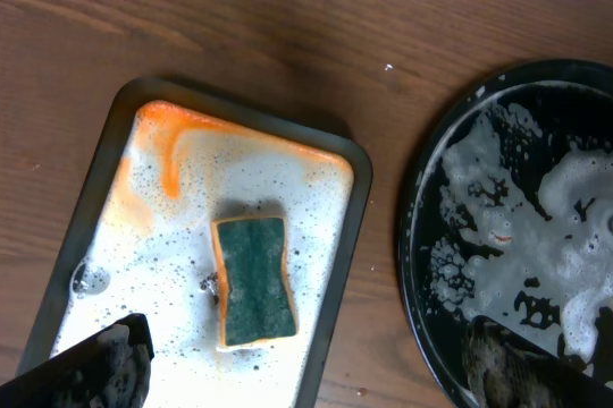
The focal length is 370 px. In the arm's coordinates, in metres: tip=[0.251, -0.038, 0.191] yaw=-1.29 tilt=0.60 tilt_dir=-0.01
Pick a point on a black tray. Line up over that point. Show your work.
Black tray: pixel (148, 90)
Spot straight below the gripper: (258, 278)
Offset right in the image ≈ -0.084 m
Offset up in the image ≈ 0.136 m
Image right, in the arm's axes = (cos(yaw), sin(yaw)) = (cos(-1.29), sin(-1.29)) = (0.277, -0.961)
Image up, in the arm's axes = (-sin(yaw), cos(yaw)) = (0.961, 0.277)
Move = offset right · image right + offset up · image up = -0.084 · (0.277, -0.961) + 0.136 · (0.961, 0.277) = (0.107, 0.118) m
New position = tip + move = (0.251, -0.038) + (0.107, 0.118) = (0.358, 0.080) m
Distance to move = √(0.107² + 0.118²) = 0.159 m
Lined up already (within 0.02 m)? 0.159 ≥ 0.02, so no
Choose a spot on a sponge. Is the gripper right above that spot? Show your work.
Sponge: pixel (249, 237)
Spot straight below the gripper: (258, 278)
Offset right in the image ≈ -0.008 m
Offset up in the image ≈ 0.029 m
Image right, in the arm's axes = (cos(yaw), sin(yaw)) = (cos(-1.29), sin(-1.29)) = (0.277, -0.961)
Image up, in the arm's axes = (-sin(yaw), cos(yaw)) = (0.961, 0.277)
Move = offset right · image right + offset up · image up = -0.008 · (0.277, -0.961) + 0.029 · (0.961, 0.277) = (0.026, 0.016) m
New position = tip + move = (0.251, -0.038) + (0.026, 0.016) = (0.277, -0.022) m
Distance to move = √(0.026² + 0.016²) = 0.031 m
Lined up (within 0.02 m)? 0.031 ≥ 0.02, so no
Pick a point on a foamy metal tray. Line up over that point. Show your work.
Foamy metal tray: pixel (253, 164)
Spot straight below the gripper: (258, 278)
Offset right in the image ≈ -0.005 m
Offset up in the image ≈ 0.087 m
Image right, in the arm's axes = (cos(yaw), sin(yaw)) = (cos(-1.29), sin(-1.29)) = (0.277, -0.961)
Image up, in the arm's axes = (-sin(yaw), cos(yaw)) = (0.961, 0.277)
Move = offset right · image right + offset up · image up = -0.005 · (0.277, -0.961) + 0.087 · (0.961, 0.277) = (0.082, 0.029) m
New position = tip + move = (0.251, -0.038) + (0.082, 0.029) = (0.333, -0.009) m
Distance to move = √(0.082² + 0.029²) = 0.087 m
Lined up already (within 0.02 m)? 0.087 ≥ 0.02, so no
